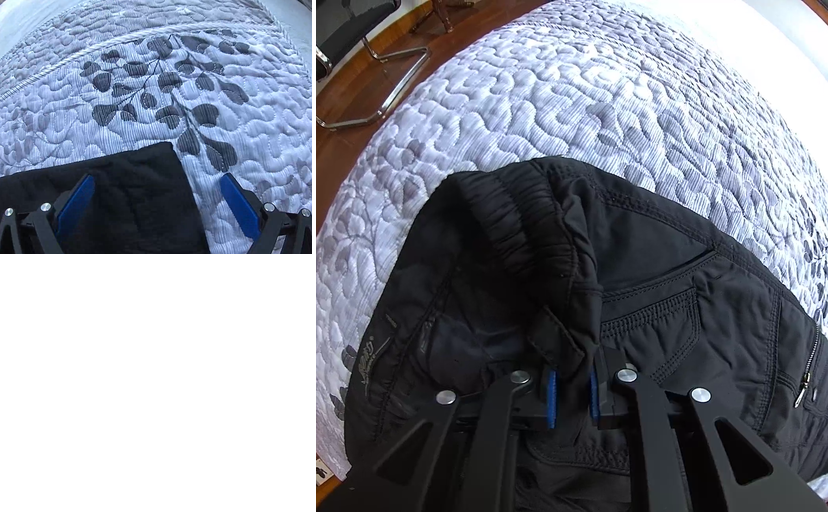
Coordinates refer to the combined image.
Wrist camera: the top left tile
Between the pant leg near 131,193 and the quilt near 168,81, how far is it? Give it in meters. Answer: 0.103 m
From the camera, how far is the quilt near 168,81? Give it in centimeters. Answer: 13.9 cm
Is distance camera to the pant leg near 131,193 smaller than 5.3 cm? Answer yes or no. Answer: no
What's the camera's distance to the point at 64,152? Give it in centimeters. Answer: 13.0 cm
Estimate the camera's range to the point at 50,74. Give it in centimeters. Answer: 16.1 cm
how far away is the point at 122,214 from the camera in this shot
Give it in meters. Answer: 0.107 m
